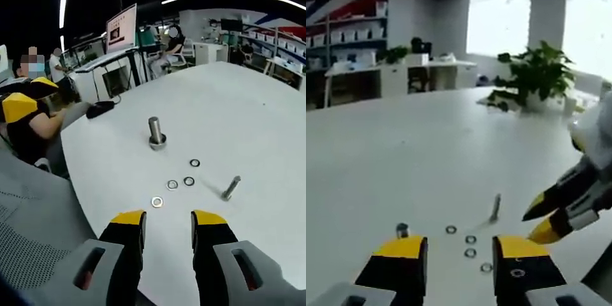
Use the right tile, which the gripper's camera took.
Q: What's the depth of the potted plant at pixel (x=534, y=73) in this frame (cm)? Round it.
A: 92 centimeters
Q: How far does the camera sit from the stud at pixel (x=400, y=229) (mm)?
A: 271 millimeters
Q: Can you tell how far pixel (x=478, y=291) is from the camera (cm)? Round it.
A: 25 centimeters
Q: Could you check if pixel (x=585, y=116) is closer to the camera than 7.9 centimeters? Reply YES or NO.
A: NO
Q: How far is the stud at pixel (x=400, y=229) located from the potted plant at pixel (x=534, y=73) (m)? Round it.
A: 0.92 meters
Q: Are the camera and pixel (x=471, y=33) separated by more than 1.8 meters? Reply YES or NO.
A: YES
